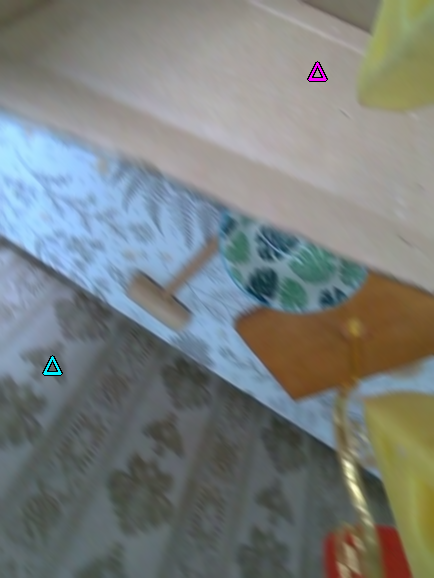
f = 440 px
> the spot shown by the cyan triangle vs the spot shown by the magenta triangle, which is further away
The spot shown by the cyan triangle
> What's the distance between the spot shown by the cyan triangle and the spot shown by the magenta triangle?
14.3 in
